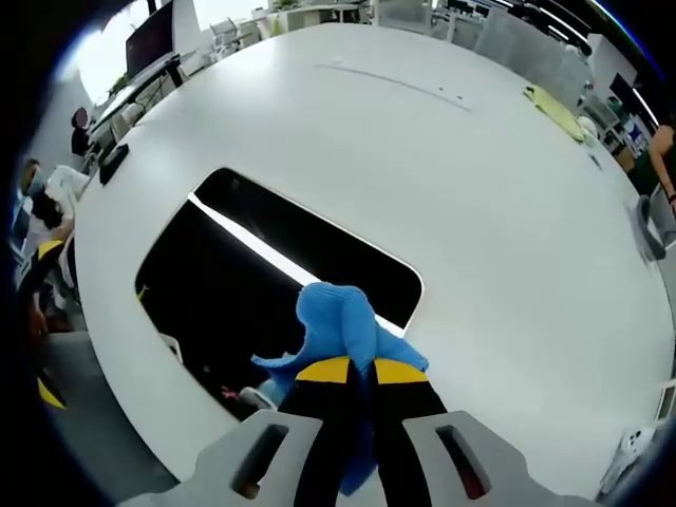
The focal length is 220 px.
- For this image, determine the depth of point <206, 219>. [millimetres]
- 166 millimetres
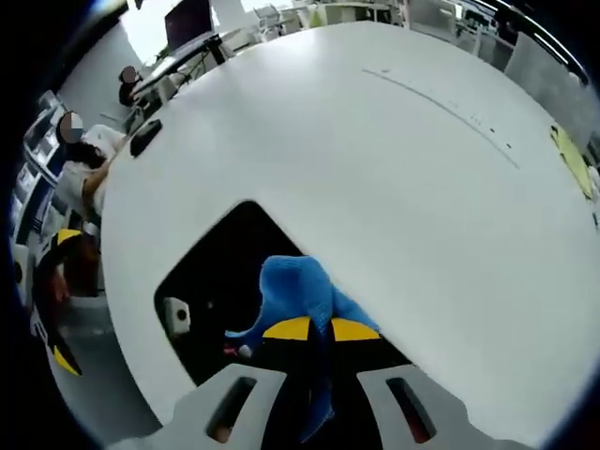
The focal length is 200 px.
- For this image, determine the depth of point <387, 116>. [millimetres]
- 196 millimetres
